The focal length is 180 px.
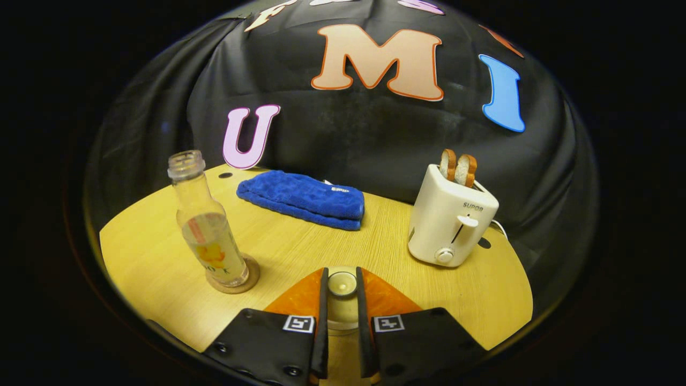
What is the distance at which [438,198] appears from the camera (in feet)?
0.788

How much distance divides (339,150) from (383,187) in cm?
19.5

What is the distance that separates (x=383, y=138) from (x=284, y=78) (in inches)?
17.03

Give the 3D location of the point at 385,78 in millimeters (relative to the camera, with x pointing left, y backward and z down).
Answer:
(-116, -357, -379)

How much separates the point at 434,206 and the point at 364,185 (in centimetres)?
32.3

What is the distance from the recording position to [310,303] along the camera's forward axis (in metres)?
0.089

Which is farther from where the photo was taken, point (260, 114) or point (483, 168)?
point (260, 114)

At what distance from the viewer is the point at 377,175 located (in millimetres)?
521

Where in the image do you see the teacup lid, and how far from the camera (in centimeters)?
(342, 285), 12.2 centimeters

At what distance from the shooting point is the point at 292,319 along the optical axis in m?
0.065

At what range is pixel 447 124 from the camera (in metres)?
0.367

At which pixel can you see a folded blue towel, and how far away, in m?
[303,199], 0.389 m

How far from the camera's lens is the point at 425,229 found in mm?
265

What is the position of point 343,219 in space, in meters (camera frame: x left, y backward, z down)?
(0.000, -0.366, 0.051)

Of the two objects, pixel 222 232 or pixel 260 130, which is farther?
pixel 260 130

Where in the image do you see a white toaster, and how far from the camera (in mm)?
(453, 216), 224 mm

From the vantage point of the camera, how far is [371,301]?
0.304 feet

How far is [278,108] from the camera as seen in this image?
1.678 ft

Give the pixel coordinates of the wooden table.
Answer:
[156, 257]

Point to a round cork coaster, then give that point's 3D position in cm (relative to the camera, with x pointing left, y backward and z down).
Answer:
(253, 274), at (13.7, -21.2, 13.2)

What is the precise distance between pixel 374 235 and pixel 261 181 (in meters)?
0.330

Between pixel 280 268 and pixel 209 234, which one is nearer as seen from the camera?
pixel 209 234
